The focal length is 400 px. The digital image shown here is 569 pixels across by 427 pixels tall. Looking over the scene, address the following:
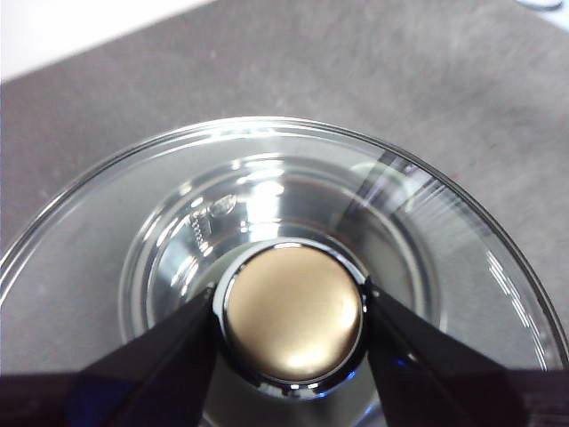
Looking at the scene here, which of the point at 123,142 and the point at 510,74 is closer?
the point at 123,142

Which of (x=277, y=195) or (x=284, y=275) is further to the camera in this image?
(x=277, y=195)

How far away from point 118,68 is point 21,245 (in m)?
0.526

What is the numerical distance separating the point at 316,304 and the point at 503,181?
534 millimetres

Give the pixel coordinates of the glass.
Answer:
[116, 232]

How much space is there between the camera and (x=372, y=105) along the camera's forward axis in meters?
0.614

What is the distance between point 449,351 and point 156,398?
6.1 cm

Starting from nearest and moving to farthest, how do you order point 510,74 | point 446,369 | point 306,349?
point 446,369, point 306,349, point 510,74

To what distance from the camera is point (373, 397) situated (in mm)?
130

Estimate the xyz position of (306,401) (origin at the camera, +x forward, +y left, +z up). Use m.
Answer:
(0.120, -0.004, -0.055)

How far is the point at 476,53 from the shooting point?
706 millimetres

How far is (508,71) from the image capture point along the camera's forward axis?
68.4cm

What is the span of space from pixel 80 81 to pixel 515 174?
637mm

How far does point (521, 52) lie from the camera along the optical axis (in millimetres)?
718

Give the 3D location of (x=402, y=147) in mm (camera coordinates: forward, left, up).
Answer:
(572, -157, 95)

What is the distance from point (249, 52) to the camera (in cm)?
66.0

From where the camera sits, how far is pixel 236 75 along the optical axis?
627mm

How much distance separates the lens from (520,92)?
25.90 inches
